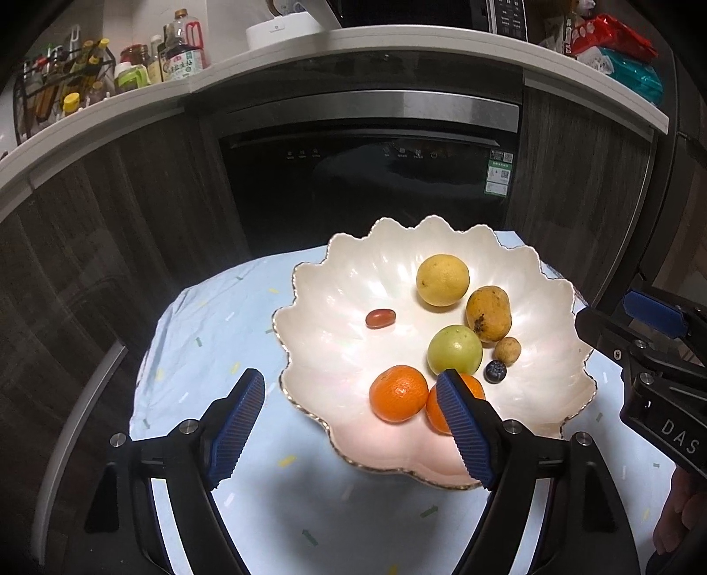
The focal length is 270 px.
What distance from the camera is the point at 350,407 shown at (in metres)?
0.200

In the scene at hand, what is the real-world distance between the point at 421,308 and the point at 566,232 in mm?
400

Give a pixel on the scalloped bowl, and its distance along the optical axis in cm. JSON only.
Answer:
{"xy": [336, 270], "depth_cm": 27.9}

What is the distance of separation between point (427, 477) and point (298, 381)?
0.348 feet

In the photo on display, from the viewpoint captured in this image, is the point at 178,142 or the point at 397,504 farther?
the point at 178,142

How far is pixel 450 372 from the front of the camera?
107 mm

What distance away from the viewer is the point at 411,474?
128 mm

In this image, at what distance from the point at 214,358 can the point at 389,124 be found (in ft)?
1.409

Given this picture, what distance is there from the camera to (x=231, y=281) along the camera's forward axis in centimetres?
35.0

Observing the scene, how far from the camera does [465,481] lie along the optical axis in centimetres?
11.2

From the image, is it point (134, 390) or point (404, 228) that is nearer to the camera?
point (404, 228)

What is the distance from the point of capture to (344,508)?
0.158m

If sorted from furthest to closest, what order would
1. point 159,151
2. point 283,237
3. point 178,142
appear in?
point 283,237
point 178,142
point 159,151

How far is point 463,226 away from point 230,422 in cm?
51.1

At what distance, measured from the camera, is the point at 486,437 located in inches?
2.68

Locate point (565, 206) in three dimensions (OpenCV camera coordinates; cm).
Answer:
(40.6, -17.9, 36.8)

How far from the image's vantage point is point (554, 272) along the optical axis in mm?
316

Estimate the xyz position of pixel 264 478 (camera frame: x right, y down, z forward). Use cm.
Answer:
(-6.8, 14.0, 17.4)
